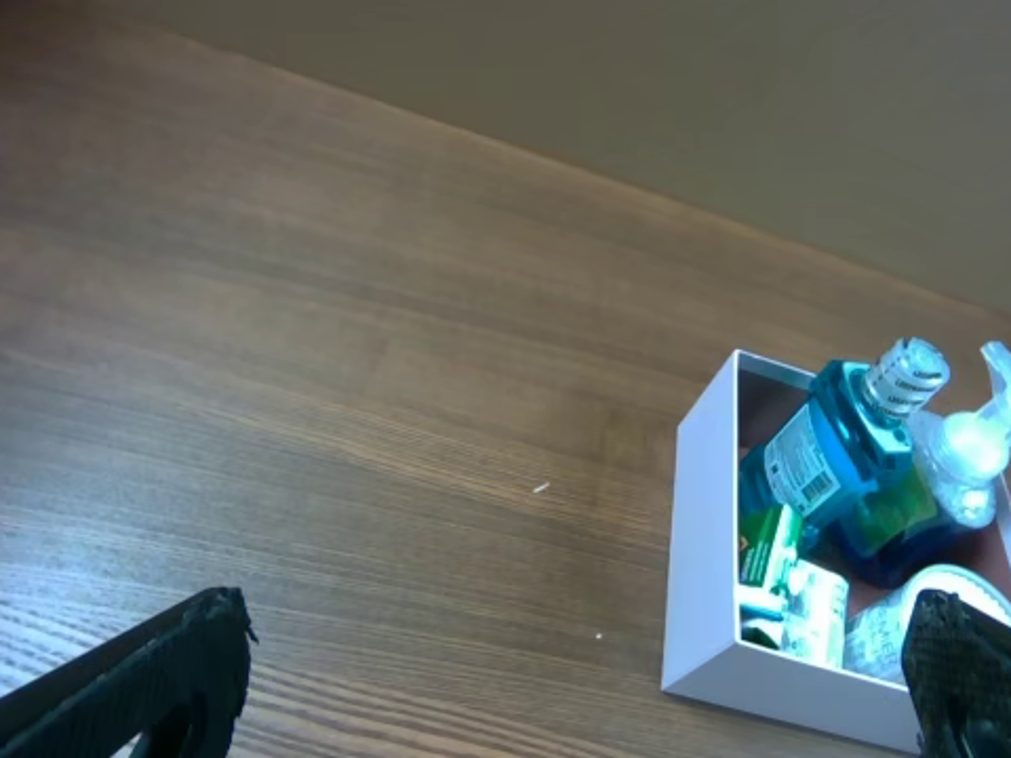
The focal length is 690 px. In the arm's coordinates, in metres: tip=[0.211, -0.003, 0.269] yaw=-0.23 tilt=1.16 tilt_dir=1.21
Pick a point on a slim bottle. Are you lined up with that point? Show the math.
Slim bottle: at (839, 451)
Where the gripper would land if lowered straight down: below the image
Offset right in the image ≈ 0.205 m
Offset up in the image ≈ 0.177 m
Image right, in the arm's axes = (cos(yaw), sin(yaw)) = (cos(-0.23), sin(-0.23)) = (0.974, -0.228)
Image up, in the arm's axes = (-sin(yaw), cos(yaw)) = (0.228, 0.974)
Move = offset right × image right + offset up × image up = 0.205 × (0.974, -0.228) + 0.177 × (0.228, 0.974) = (0.240, 0.126) m
Goal = tip + move = (0.211, -0.003) + (0.240, 0.126) = (0.451, 0.123) m
Length of the move = √(0.240² + 0.126²) = 0.271 m
Lined up (within 0.02 m)? 0.271 ≥ 0.02, so no
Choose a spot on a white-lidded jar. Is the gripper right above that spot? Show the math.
White-lidded jar: at (877, 630)
Where the gripper would land if lowered straight down: below the image
Offset right in the image ≈ 0.243 m
Offset up in the image ≈ 0.099 m
Image right, in the arm's axes = (cos(yaw), sin(yaw)) = (cos(-0.23), sin(-0.23)) = (0.974, -0.228)
Image up, in the arm's axes = (-sin(yaw), cos(yaw)) = (0.228, 0.974)
Move = offset right × image right + offset up × image up = 0.243 × (0.974, -0.228) + 0.099 × (0.228, 0.974) = (0.259, 0.041) m
Goal = tip + move = (0.211, -0.003) + (0.259, 0.041) = (0.470, 0.038) m
Length of the move = √(0.259² + 0.041²) = 0.262 m
Lined up (within 0.02 m)? 0.262 ≥ 0.02, so no
